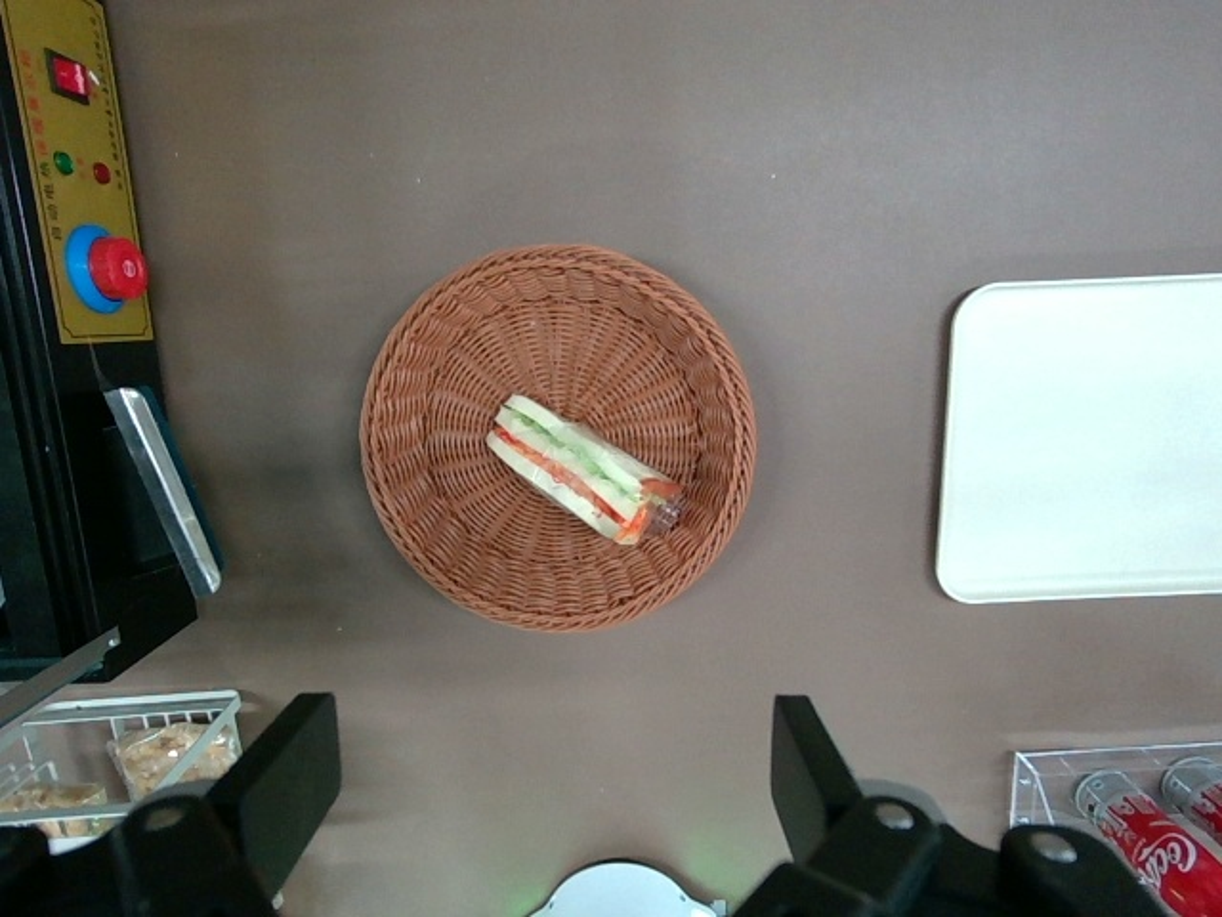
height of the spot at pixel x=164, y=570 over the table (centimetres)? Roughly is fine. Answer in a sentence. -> Its height is 6 centimetres.
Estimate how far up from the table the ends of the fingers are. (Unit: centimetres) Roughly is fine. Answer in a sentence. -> I'd estimate 45 centimetres.
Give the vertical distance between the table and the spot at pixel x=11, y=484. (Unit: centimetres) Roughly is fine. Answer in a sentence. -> Its height is 16 centimetres.
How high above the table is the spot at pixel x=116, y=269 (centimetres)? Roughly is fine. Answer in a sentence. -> Its height is 8 centimetres.
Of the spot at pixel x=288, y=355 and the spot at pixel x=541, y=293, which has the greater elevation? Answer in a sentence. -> It's the spot at pixel x=541, y=293.
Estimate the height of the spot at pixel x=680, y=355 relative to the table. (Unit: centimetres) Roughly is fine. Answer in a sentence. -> It's 2 centimetres up.
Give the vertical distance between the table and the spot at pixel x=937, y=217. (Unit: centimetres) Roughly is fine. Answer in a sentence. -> It's 0 centimetres up.
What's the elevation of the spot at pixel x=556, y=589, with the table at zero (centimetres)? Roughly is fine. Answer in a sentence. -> Its height is 3 centimetres.
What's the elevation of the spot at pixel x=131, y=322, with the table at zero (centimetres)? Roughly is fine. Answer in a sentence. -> Its height is 4 centimetres.
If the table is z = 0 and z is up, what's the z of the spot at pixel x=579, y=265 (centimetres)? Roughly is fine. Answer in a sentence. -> It's 6 centimetres up.
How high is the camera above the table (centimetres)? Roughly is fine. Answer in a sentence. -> The camera is at 59 centimetres.
